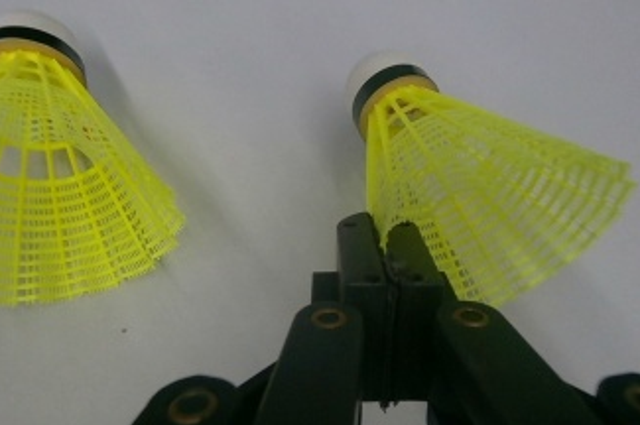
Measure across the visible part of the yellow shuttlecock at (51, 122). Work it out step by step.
Physical size ≈ 8.0 cm
Edge pixels: (51, 18), (51, 300)
Apparent size = 300 − 18 = 282 px
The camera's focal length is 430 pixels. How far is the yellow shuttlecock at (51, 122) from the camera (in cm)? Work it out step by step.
Depth = focal length × physical size / apparent size = 430 × 8.0 / 282 = 12.2 cm
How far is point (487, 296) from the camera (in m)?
0.130
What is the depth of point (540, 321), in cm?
14.3
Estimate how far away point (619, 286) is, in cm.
15.1
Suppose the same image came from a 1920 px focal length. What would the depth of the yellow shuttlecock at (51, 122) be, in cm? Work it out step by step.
Depth = focal length × physical size / apparent size = 1920 × 8.0 / 282 = 54.5 cm
